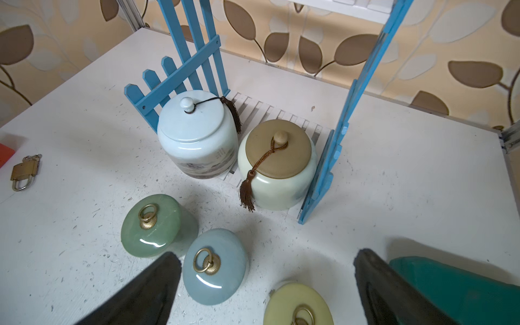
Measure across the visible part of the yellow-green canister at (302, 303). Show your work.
Real size ≈ 6.7 cm
Edges: (267, 303), (326, 303)
Size in the image = 326 − 267 = 59 px
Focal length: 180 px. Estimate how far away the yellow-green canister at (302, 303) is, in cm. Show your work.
Depth = focal length × real size / size in the image = 180 × 6.7 / 59 = 20.4 cm
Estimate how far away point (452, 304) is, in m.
0.24
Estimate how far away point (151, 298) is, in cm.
7.7
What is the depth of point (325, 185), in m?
0.22
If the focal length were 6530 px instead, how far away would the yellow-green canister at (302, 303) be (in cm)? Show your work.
Depth = focal length × real size / size in the image = 6530 × 6.7 / 59 = 741.5 cm
